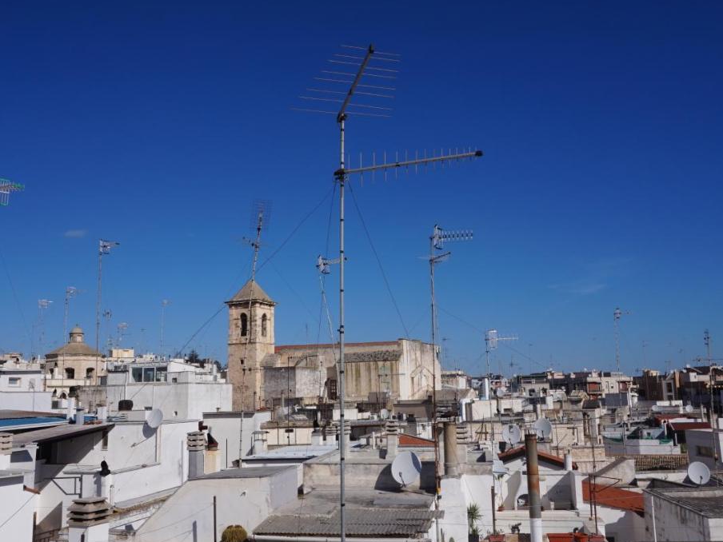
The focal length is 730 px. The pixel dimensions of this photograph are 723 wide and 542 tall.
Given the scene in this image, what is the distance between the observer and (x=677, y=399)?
249 feet

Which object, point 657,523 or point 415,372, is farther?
point 415,372

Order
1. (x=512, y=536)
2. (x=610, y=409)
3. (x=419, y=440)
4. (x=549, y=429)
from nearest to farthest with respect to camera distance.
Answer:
(x=512, y=536) < (x=419, y=440) < (x=549, y=429) < (x=610, y=409)

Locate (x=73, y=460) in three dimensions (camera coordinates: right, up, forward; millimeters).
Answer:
(-8924, -5876, 22505)

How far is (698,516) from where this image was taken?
52.0 ft

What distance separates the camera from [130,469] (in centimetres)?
2120

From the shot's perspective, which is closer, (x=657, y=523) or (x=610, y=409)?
(x=657, y=523)

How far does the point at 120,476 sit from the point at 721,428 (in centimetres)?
3088

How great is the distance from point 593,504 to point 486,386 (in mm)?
28942

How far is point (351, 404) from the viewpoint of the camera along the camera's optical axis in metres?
49.0

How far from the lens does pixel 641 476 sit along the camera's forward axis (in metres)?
25.2

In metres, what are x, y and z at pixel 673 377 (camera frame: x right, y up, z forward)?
(33.76, -11.57, 78.77)

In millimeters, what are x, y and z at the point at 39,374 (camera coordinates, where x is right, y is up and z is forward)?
(-20895, -6736, 47049)

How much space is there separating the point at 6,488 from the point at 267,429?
2015cm

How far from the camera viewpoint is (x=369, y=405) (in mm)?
49079

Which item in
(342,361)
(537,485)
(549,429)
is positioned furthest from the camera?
(549,429)

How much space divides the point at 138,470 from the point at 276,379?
121ft

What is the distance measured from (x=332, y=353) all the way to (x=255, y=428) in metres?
32.5

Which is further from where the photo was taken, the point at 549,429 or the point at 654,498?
the point at 549,429

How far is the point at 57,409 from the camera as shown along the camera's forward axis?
35.4 meters

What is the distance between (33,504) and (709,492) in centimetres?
1614

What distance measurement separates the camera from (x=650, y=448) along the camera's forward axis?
34.5 metres

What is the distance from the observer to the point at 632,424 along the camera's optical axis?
46.9 meters
